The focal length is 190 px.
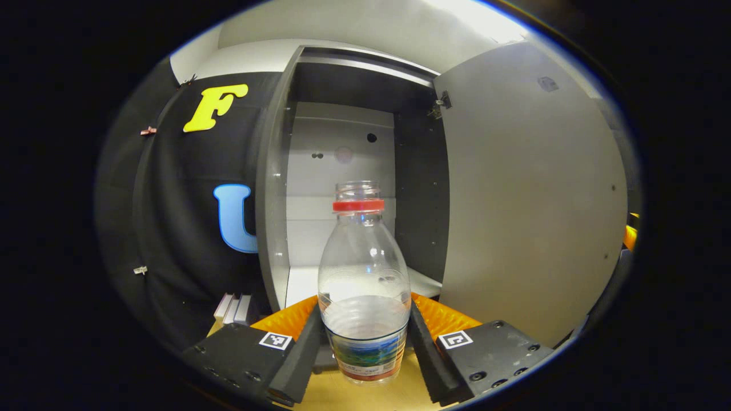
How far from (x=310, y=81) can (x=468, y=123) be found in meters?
0.41

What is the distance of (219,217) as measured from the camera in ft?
1.81

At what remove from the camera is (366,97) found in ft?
1.56

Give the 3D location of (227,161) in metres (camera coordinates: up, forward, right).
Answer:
(0.213, 0.563, -0.551)

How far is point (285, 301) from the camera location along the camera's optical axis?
0.964 feet

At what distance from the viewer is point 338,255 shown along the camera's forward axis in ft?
0.32

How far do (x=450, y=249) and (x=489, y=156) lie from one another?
0.750 ft

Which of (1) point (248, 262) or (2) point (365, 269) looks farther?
(1) point (248, 262)

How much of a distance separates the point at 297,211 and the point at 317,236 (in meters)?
0.11

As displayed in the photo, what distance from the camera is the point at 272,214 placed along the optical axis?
0.28 meters

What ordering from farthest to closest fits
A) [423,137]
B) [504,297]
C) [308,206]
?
[308,206] > [423,137] > [504,297]

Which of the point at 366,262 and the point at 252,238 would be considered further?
the point at 252,238

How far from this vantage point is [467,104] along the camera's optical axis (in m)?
0.27

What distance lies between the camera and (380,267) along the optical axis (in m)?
0.09

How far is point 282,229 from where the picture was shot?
0.41 meters

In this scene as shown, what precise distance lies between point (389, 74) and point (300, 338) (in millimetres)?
521

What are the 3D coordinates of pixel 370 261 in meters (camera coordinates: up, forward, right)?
(-0.032, 0.092, 0.004)

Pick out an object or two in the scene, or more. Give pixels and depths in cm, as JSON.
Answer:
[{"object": "bottle", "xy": [366, 285], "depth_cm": 8.8}, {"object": "open cabinet", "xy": [314, 179], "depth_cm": 53.3}]
